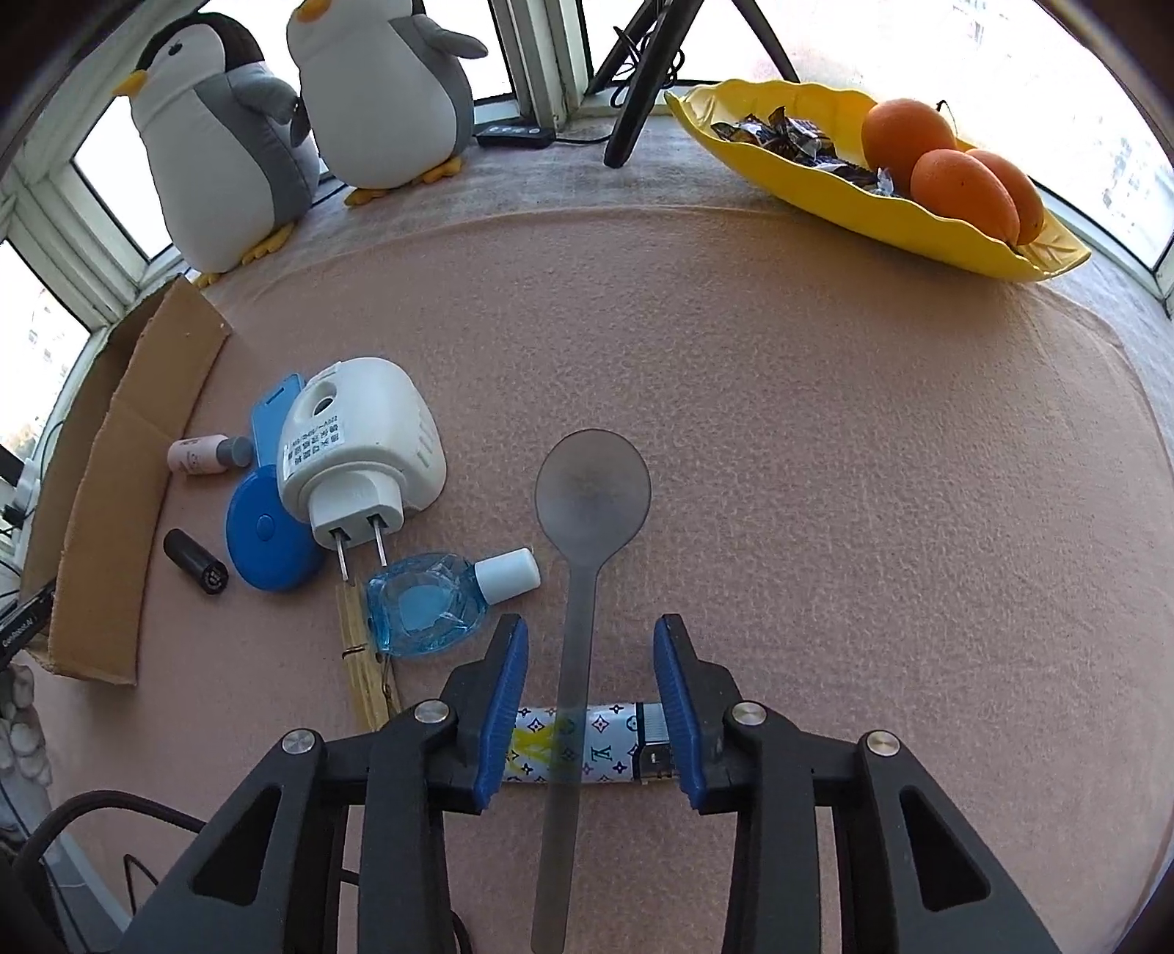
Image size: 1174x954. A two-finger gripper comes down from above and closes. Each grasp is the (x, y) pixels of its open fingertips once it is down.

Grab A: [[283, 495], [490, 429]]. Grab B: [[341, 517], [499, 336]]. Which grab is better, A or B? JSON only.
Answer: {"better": "A", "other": "finger_hits_object"}

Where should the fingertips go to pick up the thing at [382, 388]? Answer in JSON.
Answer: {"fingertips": [[303, 560], [453, 371]]}

